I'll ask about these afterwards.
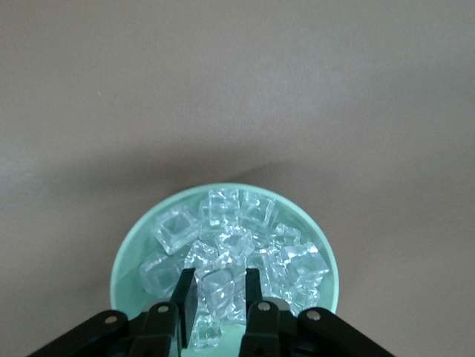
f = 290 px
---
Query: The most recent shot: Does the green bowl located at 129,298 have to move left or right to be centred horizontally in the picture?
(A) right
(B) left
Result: A
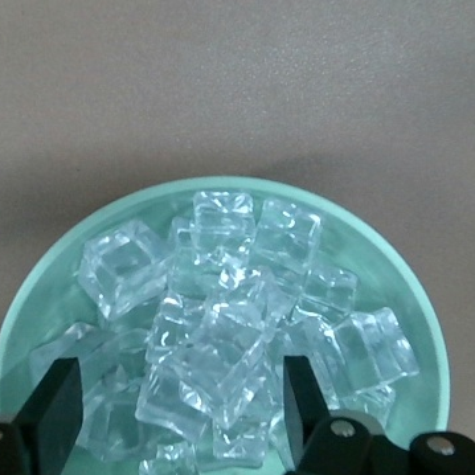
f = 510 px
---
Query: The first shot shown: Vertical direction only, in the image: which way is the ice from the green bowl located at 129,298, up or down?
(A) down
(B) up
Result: B
